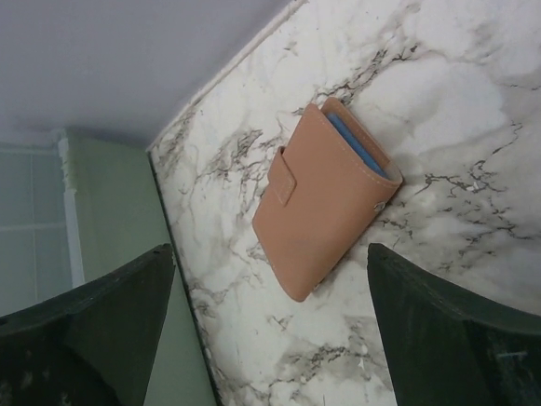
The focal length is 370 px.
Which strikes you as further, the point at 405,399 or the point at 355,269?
the point at 355,269

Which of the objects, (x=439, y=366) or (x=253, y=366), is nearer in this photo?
(x=439, y=366)

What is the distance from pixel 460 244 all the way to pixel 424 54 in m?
0.094

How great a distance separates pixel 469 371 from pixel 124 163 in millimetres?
488

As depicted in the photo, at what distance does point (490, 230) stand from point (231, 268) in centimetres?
23.0

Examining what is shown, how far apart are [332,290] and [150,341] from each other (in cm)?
13.0

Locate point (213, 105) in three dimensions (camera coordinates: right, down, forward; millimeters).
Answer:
(-56, -97, 366)

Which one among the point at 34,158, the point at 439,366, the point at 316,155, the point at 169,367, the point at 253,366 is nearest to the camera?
the point at 439,366

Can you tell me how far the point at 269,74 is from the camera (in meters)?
0.286

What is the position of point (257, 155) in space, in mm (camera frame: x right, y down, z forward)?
(-11, -38, 300)

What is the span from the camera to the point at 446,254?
166 millimetres

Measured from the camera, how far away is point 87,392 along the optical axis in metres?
0.086

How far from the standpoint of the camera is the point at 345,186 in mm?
190

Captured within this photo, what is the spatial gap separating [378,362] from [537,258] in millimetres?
101

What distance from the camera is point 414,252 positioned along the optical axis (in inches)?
7.08

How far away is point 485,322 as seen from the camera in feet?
0.223

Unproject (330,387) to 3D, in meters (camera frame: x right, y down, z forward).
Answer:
(0.038, 0.117, 0.228)

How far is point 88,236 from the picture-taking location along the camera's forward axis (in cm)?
37.9

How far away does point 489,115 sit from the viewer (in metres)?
0.151

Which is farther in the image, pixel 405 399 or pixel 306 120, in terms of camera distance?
pixel 306 120

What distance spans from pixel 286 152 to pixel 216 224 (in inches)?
5.94

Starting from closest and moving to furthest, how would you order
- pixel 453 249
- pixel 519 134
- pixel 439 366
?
pixel 439 366 < pixel 519 134 < pixel 453 249

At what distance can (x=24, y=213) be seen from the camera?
0.375 metres
